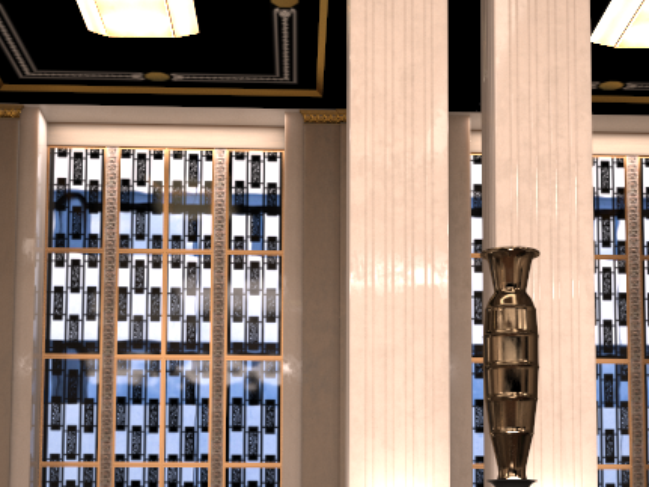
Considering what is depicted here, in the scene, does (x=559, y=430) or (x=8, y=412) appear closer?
(x=559, y=430)

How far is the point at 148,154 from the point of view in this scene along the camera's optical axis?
1715 cm

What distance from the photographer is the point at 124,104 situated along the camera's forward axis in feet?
54.2

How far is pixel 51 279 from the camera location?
16.8 metres

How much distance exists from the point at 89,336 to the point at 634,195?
7158mm

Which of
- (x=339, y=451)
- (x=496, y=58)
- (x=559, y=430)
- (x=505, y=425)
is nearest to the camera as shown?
(x=505, y=425)

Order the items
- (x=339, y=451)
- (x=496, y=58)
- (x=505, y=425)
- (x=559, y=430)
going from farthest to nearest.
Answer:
1. (x=339, y=451)
2. (x=496, y=58)
3. (x=559, y=430)
4. (x=505, y=425)

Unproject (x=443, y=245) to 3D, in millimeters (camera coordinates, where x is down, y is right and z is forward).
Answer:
(16, 838, 9401)

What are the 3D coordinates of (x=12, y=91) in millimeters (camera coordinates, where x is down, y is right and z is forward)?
(-1787, -3727, 16393)

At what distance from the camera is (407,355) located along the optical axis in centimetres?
922

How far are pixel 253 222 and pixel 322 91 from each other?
6.33 feet

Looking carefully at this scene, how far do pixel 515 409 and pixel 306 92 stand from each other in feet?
30.2

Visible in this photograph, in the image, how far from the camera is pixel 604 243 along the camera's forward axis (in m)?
17.0

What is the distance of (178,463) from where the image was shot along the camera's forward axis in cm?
1625

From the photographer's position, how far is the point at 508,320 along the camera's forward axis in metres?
7.85

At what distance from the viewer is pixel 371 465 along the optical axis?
356 inches

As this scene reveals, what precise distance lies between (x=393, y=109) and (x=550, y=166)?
1186 millimetres

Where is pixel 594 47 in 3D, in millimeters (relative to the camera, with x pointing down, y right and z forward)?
(-2137, 2979, 14963)

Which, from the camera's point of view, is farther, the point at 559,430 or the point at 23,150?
the point at 23,150

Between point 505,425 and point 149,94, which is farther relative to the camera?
point 149,94

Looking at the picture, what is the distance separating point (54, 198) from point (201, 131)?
202 cm

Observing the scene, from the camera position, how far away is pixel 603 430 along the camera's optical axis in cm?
1647

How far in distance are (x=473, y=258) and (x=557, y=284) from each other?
7593mm
